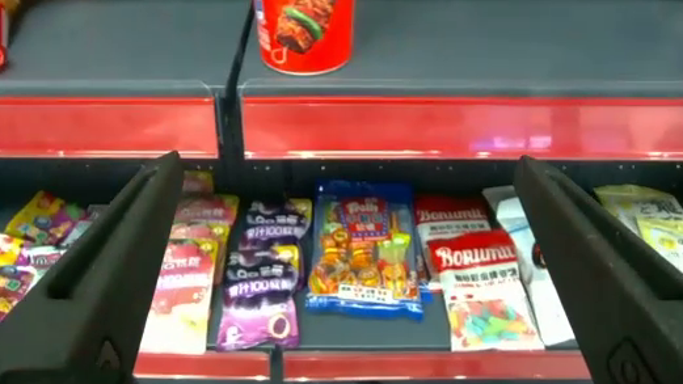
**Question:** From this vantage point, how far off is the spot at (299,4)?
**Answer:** 25.4 cm

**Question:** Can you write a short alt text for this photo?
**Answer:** A robot gripper reaches toward a store shelf lined with colorful bags of candy.

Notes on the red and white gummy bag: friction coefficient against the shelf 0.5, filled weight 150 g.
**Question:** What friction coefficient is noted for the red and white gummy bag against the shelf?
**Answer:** The noted friction coefficient is 0.5.

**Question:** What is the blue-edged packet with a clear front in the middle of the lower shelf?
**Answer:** It is a bag of colorful, individually wrapped gummy candies.

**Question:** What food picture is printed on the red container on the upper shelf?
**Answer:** Browned meat with a green garnish

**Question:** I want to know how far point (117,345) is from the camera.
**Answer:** 8.2 cm

